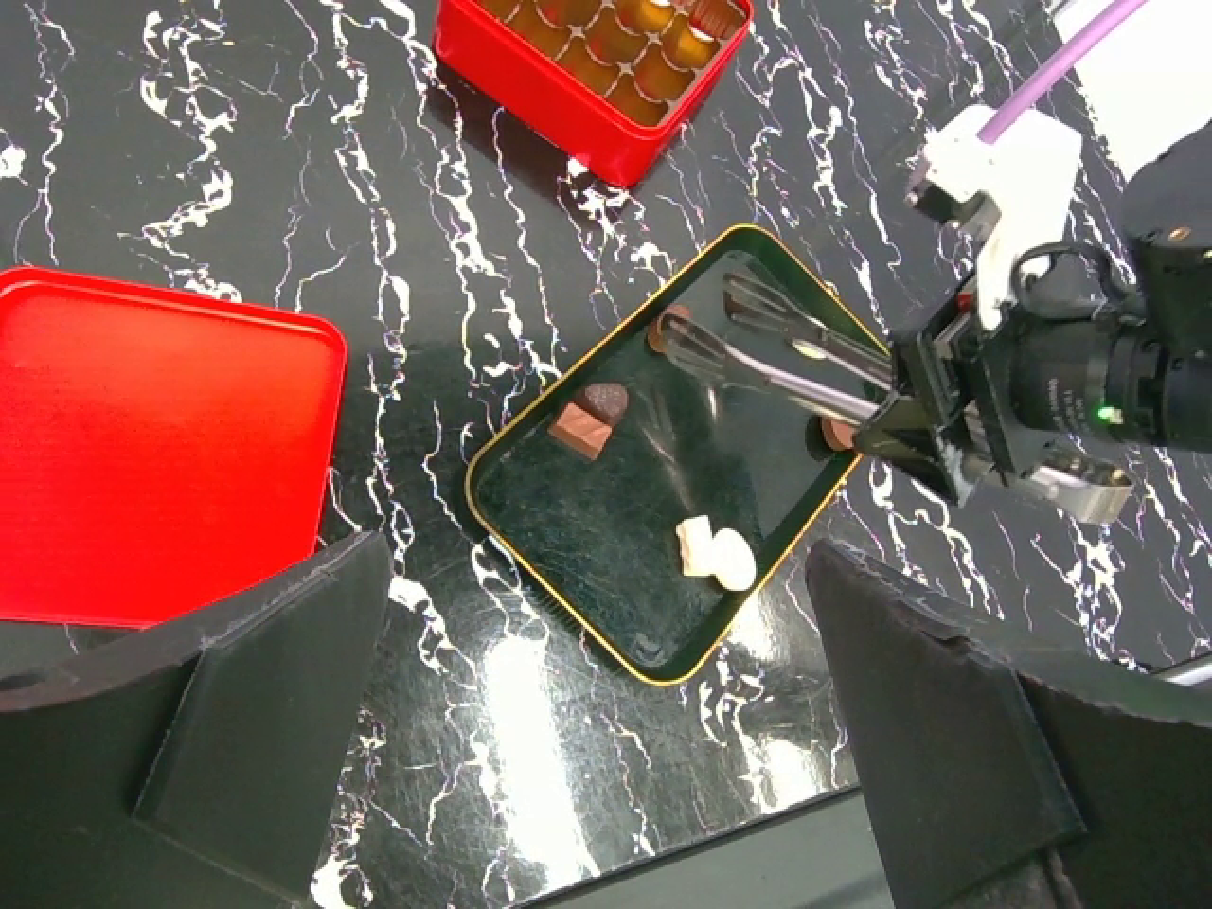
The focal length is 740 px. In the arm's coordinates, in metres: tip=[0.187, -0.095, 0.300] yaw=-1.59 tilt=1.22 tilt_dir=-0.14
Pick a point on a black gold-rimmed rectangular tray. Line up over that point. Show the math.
Black gold-rimmed rectangular tray: pixel (588, 525)
Spot straight below the gripper: (440, 657)
Error right in the picture ≈ 0.082 m
Error up in the picture ≈ 0.083 m
Picture right, in the arm's axes = (cos(yaw), sin(yaw)) = (cos(-1.59), sin(-1.59)) = (-0.019, -1.000)
Picture up, in the arm's axes = (-sin(yaw), cos(yaw)) = (1.000, -0.019)
Move = error right × picture right + error up × picture up = 0.082 × (-0.019, -1.000) + 0.083 × (1.000, -0.019) = (0.081, -0.084) m
New position = tip + move = (0.187, -0.095) + (0.081, -0.084) = (0.268, -0.179) m
Distance to move = √(0.081² + (-0.084)²) = 0.117 m
Lined up before moving (within 0.02 m)? 0.117 ≥ 0.02, so no
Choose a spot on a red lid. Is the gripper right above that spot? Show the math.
Red lid: pixel (171, 415)
Spot straight below the gripper: (440, 657)
Error right in the picture ≈ -0.158 m
Error up in the picture ≈ 0.123 m
Picture right, in the arm's axes = (cos(yaw), sin(yaw)) = (cos(-1.59), sin(-1.59)) = (-0.019, -1.000)
Picture up, in the arm's axes = (-sin(yaw), cos(yaw)) = (1.000, -0.019)
Move = error right × picture right + error up × picture up = -0.158 × (-0.019, -1.000) + 0.123 × (1.000, -0.019) = (0.126, 0.156) m
New position = tip + move = (0.187, -0.095) + (0.126, 0.156) = (0.313, 0.061) m
Distance to move = √(0.126² + 0.156²) = 0.201 m
Lined up (within 0.02 m)? 0.201 ≥ 0.02, so no
